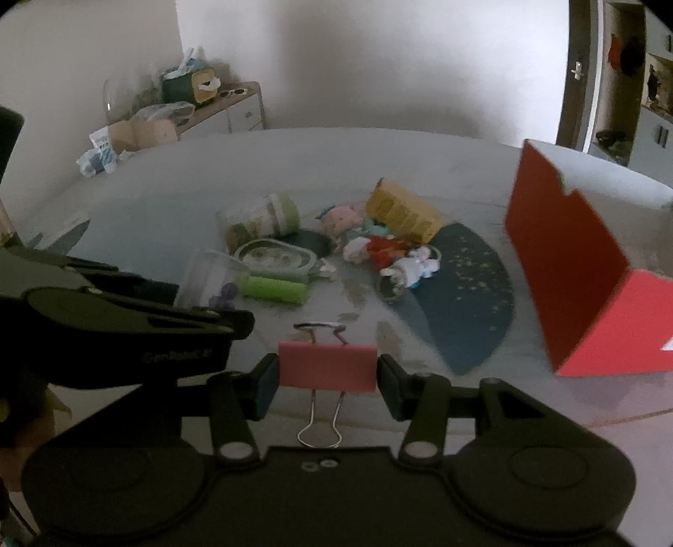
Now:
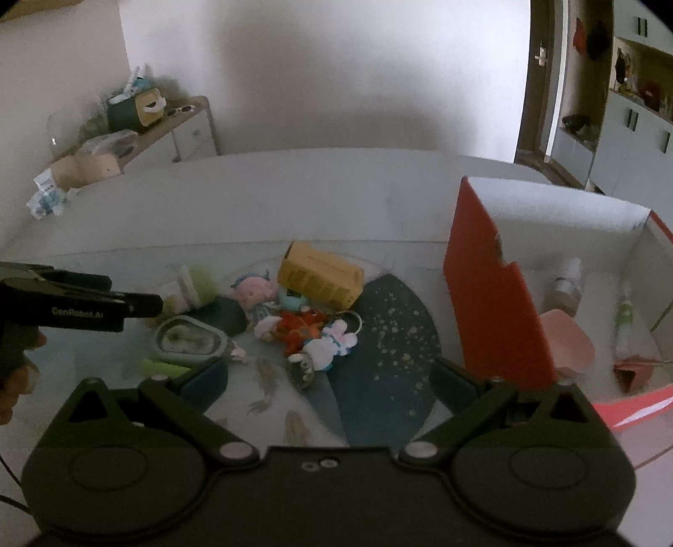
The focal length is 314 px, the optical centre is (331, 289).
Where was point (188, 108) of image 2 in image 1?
[241, 91]
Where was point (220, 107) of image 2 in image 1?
[271, 94]
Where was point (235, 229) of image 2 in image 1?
[309, 181]
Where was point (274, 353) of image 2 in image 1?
[361, 273]
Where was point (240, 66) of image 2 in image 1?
[294, 56]
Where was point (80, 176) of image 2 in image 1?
[133, 141]
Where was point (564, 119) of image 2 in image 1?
[597, 134]
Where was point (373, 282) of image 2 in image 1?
[445, 227]
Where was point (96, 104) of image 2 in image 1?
[151, 77]
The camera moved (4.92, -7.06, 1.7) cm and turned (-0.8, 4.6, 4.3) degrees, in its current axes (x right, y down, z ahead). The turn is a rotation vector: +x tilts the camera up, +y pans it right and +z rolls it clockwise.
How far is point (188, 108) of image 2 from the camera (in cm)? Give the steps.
Match in image 1: (241, 91)
Lens distortion: too large to triangulate
Estimated depth ≈ 92.1 cm
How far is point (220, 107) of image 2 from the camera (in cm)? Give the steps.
Match in image 1: (271, 94)
Lens distortion: too large to triangulate
Estimated depth ≈ 101.6 cm
